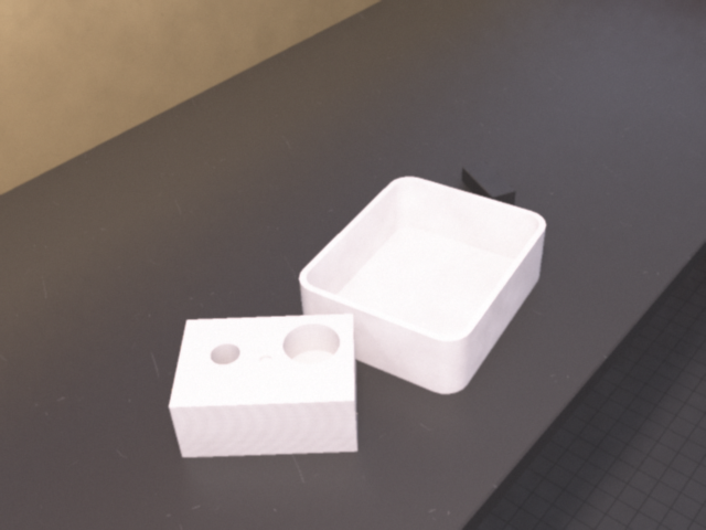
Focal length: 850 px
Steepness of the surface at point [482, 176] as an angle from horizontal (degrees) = 1
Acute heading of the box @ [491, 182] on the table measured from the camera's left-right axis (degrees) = 67
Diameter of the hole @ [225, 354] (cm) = 2.6
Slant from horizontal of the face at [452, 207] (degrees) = 90
